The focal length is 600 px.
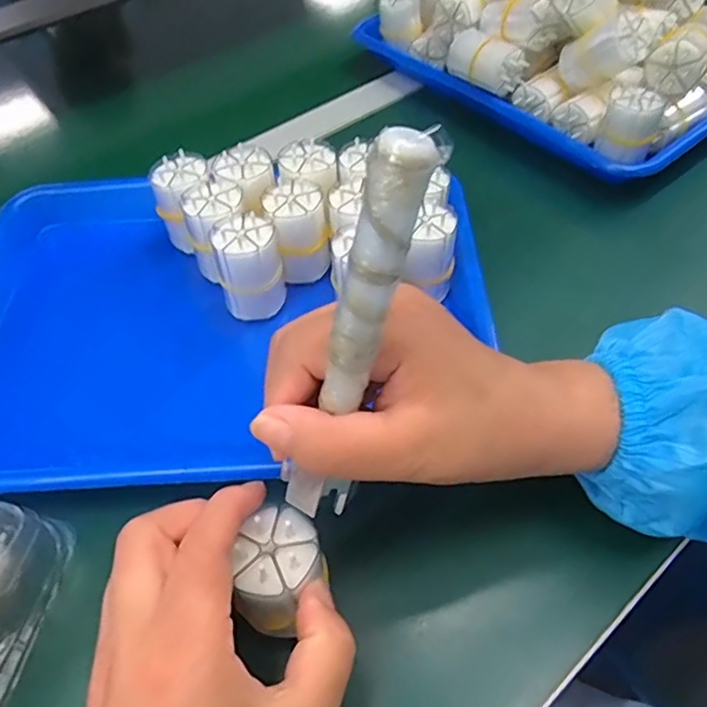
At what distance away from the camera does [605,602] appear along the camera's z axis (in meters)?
0.28

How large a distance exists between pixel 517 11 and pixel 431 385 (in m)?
0.41

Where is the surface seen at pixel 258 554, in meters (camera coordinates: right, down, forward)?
(-0.037, 0.079, 0.236)

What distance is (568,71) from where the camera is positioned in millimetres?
480

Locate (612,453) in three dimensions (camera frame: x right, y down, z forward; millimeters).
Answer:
(109, 42, 252)

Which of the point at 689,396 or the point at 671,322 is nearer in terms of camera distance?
the point at 689,396

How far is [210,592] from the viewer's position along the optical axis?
0.666 feet

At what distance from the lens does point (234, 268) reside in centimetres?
34.5

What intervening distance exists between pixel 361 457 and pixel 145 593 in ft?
0.30

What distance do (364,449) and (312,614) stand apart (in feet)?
0.22

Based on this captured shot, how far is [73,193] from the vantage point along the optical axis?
1.439ft

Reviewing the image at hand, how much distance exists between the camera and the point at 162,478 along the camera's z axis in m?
0.29

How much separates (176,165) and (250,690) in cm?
32.2

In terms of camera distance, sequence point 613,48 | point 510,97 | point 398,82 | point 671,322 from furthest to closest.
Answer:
point 398,82 > point 510,97 > point 613,48 > point 671,322

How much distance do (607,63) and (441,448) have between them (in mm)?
387

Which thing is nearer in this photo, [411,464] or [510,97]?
[411,464]

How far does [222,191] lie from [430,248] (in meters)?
0.14

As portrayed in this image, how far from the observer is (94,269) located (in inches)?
17.77

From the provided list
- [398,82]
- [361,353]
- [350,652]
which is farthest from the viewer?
[398,82]

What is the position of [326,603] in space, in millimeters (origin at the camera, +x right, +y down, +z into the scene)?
(-10, 95, 228)

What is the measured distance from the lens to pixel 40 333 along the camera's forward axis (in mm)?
411

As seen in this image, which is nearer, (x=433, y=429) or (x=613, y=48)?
(x=433, y=429)

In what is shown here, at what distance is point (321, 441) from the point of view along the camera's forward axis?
0.681ft
